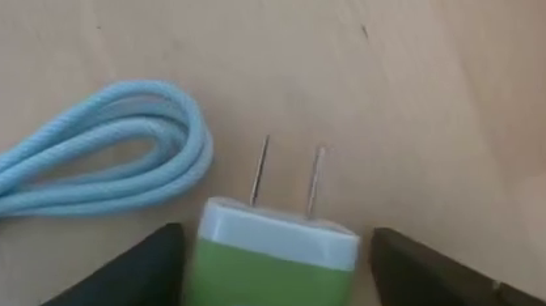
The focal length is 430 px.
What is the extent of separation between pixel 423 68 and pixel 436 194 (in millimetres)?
33

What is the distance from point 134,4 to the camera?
11.1cm

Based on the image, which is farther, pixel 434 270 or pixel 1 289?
pixel 1 289

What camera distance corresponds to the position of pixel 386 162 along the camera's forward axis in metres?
0.114

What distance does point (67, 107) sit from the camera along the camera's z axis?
109 millimetres

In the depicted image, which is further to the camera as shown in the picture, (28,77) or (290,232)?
(28,77)

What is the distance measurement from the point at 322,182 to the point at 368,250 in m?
0.021

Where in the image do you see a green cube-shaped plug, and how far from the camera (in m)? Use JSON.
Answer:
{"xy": [263, 300], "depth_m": 0.085}

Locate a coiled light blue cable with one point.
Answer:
(28,188)

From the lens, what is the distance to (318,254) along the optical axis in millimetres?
86

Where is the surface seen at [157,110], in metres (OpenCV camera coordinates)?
(-0.029, -0.011, 0.108)

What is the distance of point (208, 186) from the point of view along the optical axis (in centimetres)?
11.0

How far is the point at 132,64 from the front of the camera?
11.0 cm

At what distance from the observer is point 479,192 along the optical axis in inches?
4.52

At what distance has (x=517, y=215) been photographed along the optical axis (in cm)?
11.5

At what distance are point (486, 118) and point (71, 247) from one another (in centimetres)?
11.4

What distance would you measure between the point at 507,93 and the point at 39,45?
0.403ft

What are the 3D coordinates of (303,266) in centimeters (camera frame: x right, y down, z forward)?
(0.6, 2.3, 8.5)
